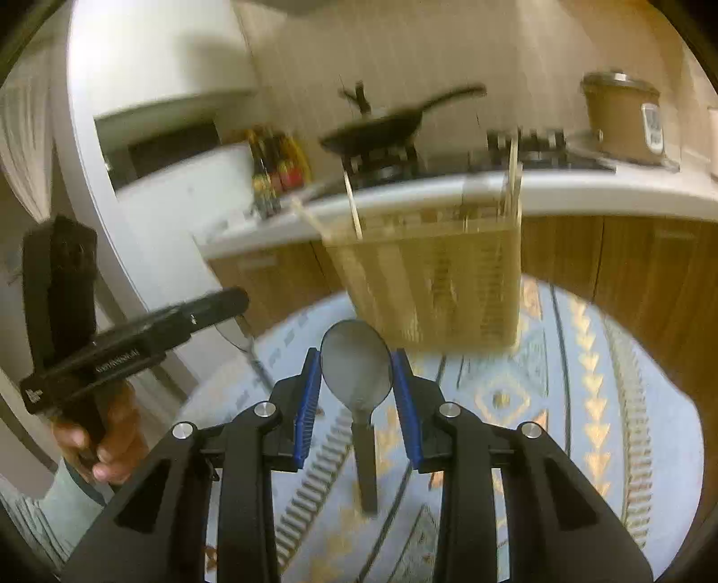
Depth to point (234, 190), please. Answer in a sentence. Point (234, 190) sits 860 mm from the camera.
Which is the closer of the two, point (365, 470) or point (380, 444)? Answer in a sentence. In this photo, of point (365, 470) and point (380, 444), the one closer to the camera is point (365, 470).
Length of the straight line joining point (149, 277) and point (471, 367)? Answer in a sentence. Measured in 3D, the distance from point (149, 277) to point (471, 367) is 763 mm.
Point (149, 277): more than 300 mm from the lens or not? Yes.
Determine whether point (451, 67) is located at a distance greater than 350 mm from the camera. Yes.
Point (451, 67) and point (365, 470): distance? Answer in a sentence. Point (451, 67) and point (365, 470) are 1062 mm apart.
dist point (234, 190) to point (291, 285)? Answer in a sentence. The Euclidean distance from point (234, 190) to point (291, 285) measures 460 mm.
